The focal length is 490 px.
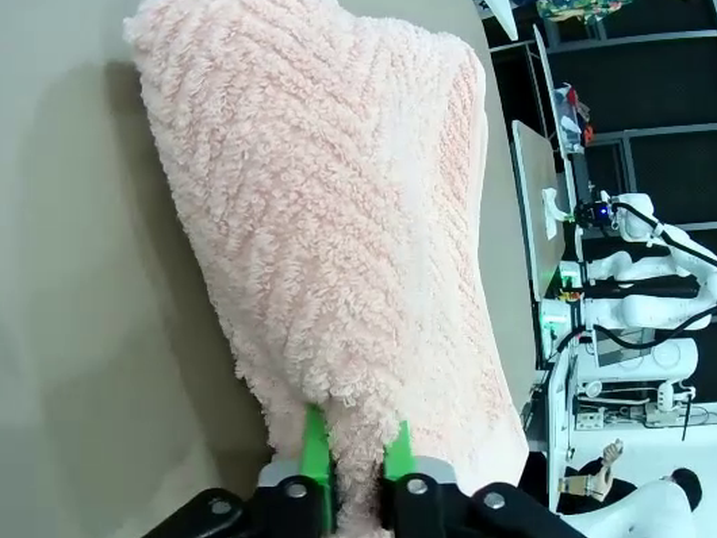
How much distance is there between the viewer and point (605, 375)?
100.08 inches

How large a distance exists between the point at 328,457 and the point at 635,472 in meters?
4.476

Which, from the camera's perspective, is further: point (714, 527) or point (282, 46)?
point (714, 527)

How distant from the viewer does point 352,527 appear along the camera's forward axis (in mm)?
116

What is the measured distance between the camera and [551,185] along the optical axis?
209.1 cm

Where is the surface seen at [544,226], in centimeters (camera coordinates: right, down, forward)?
(70.8, -16.8, 177.9)

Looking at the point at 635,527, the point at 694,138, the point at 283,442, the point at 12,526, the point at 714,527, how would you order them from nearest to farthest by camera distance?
the point at 12,526 → the point at 283,442 → the point at 635,527 → the point at 714,527 → the point at 694,138

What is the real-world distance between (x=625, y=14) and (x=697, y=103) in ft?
3.421

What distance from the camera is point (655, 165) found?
12.295ft

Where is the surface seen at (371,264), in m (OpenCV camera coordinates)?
(0.003, -0.001, 0.131)

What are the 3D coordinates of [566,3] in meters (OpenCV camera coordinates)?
(1.152, -1.504, 2.305)

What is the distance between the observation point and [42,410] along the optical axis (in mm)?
107

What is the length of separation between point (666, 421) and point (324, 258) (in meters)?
4.854

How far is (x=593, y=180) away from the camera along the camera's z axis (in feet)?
13.326

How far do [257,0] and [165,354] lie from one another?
110 mm

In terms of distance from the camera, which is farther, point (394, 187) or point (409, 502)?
point (394, 187)

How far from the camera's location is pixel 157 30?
0.114 meters

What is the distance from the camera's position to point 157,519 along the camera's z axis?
5.22 inches

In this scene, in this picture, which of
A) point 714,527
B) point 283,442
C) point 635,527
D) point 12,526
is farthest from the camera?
point 714,527

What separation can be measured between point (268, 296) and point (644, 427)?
4.983m

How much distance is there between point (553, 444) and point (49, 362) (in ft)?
5.864

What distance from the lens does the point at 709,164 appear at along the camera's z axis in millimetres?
3491

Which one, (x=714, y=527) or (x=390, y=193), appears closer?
(x=390, y=193)
